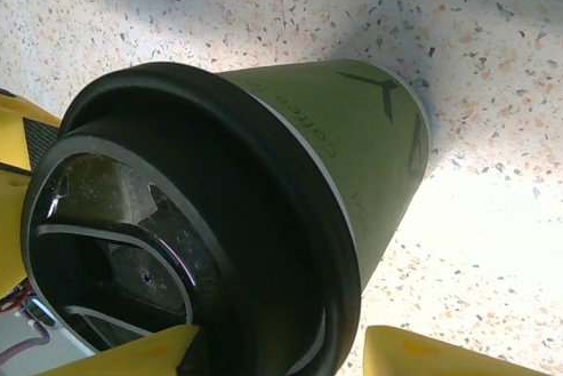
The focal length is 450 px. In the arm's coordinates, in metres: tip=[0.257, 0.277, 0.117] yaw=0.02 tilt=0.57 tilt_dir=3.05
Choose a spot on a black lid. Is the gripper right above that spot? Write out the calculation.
Black lid: at (196, 245)
Where the gripper would land: (284, 346)
Error right in the picture ≈ -0.012 m
Error up in the picture ≈ 0.026 m
Picture right, in the arm's axes = (cos(yaw), sin(yaw)) = (cos(0.02), sin(0.02)) = (1.000, 0.020)
Picture up, in the arm's axes = (-sin(yaw), cos(yaw)) = (-0.020, 1.000)
Move = error right * picture right + error up * picture up = -0.012 * (1.000, 0.020) + 0.026 * (-0.020, 1.000) = (-0.013, 0.026) m
Target = tip + move = (0.257, 0.277) + (-0.013, 0.026) = (0.244, 0.303) m
Length of the move = sqrt((-0.013)^2 + 0.026^2) = 0.029 m
Lined up (within 0.02 m)? 0.029 >= 0.02, so no
